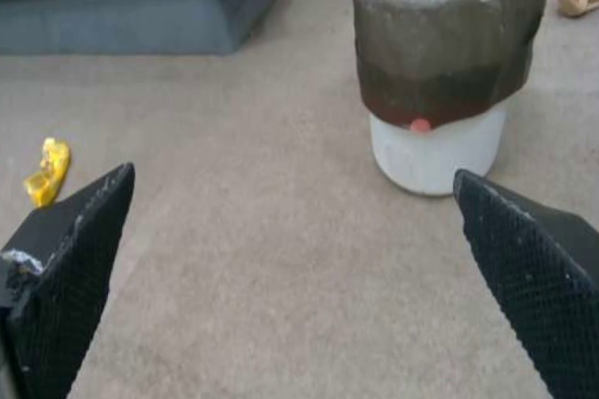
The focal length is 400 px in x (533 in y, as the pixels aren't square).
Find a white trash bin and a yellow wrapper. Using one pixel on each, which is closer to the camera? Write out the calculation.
White trash bin: at (444, 43), depth ≈ 46.7 cm
Yellow wrapper: at (47, 170), depth ≈ 87.4 cm
Compare the depths: 46.7 < 87.4
Closer to the camera: white trash bin
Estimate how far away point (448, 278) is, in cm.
52.1
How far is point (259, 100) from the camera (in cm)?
90.2
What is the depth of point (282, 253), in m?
0.613
